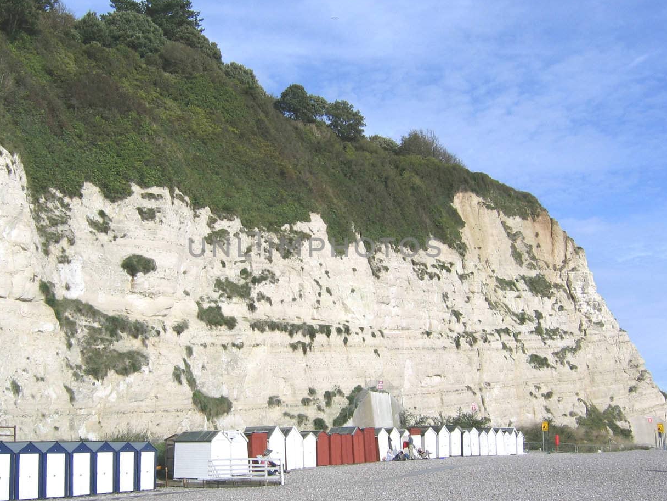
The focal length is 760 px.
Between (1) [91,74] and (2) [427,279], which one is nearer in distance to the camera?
(1) [91,74]

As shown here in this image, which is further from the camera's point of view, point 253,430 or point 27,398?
point 253,430

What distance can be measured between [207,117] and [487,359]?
25.6 metres

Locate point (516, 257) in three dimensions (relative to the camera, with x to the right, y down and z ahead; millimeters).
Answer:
(15456, 575, 65017)

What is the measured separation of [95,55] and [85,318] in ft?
70.0

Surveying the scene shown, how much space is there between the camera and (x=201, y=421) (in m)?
33.4

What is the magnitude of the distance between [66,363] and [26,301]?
2815 millimetres

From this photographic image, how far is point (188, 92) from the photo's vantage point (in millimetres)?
50362

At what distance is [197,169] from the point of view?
42585 mm

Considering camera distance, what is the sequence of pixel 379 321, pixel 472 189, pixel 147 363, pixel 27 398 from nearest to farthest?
pixel 27 398 → pixel 147 363 → pixel 379 321 → pixel 472 189

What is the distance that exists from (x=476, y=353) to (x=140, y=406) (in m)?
28.9

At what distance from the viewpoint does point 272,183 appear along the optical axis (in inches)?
1841

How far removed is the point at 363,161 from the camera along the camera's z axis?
5997 cm

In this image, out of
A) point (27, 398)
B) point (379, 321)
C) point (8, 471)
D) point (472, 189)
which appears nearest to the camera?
point (8, 471)

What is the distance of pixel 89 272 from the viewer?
32.7 m

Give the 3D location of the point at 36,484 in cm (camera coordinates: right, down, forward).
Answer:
(-867, 683, 2211)

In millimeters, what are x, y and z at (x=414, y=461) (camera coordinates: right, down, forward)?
(4067, 10547, 38398)

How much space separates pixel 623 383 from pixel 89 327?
160 ft

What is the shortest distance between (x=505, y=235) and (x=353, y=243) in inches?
837

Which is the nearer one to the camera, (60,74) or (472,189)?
(60,74)

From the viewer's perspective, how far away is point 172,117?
45969 millimetres

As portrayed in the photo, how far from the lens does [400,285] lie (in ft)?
165

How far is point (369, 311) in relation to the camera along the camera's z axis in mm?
46515
